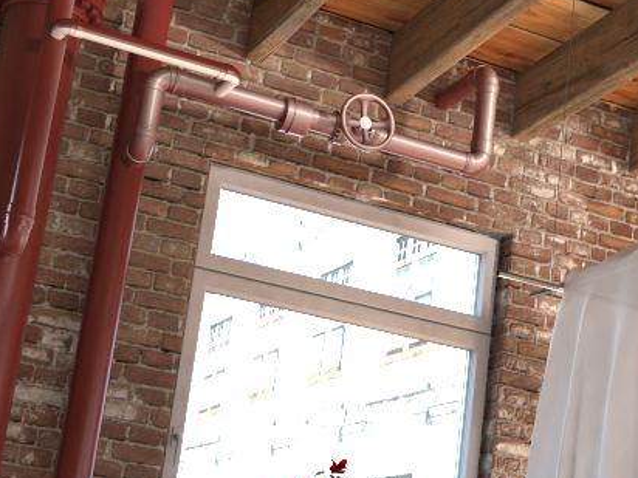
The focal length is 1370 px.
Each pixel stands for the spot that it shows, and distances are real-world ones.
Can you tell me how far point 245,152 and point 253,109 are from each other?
1.30ft

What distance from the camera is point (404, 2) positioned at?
5.17 metres

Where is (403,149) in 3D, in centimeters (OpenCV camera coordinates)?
(30, -32, 488)

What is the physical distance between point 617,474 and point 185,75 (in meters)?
2.02

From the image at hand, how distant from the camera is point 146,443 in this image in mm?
4650

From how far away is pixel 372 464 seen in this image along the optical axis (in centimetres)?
508

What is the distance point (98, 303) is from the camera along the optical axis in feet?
14.5

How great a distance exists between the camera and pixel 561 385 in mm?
3724

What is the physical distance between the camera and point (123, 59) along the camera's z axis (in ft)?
16.1

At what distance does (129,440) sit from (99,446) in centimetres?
10

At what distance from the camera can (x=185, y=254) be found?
15.9 ft

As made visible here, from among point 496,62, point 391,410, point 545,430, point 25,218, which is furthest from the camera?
point 496,62

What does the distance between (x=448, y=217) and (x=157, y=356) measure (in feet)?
4.36

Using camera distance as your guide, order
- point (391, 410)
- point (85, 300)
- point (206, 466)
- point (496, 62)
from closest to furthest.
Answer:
point (85, 300)
point (206, 466)
point (391, 410)
point (496, 62)

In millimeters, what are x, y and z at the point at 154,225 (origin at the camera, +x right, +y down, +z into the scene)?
(-580, -48, 4832)

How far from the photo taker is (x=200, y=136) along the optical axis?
16.3ft

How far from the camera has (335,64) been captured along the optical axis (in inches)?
208

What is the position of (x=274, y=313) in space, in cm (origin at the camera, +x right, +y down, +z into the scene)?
(-16, 28, 505)

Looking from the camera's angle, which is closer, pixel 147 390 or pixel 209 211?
pixel 147 390

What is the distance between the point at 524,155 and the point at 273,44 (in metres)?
1.21

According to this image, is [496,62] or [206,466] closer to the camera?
[206,466]

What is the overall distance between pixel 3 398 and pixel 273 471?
1.13 metres

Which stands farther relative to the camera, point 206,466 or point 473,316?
point 473,316
